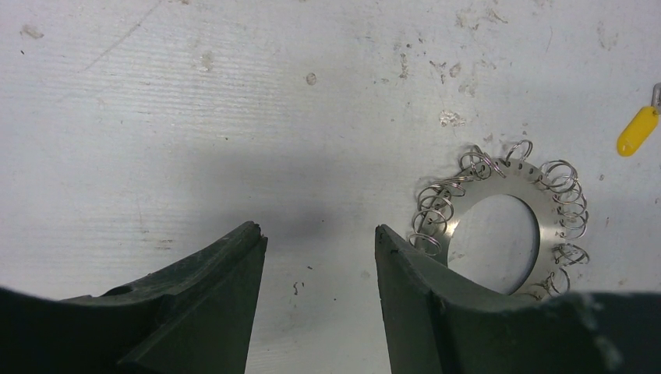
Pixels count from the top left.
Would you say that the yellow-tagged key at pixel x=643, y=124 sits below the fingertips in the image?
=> no
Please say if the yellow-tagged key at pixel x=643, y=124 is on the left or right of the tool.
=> right
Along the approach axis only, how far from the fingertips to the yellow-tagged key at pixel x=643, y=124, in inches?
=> 5.7
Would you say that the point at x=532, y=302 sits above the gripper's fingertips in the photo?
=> no
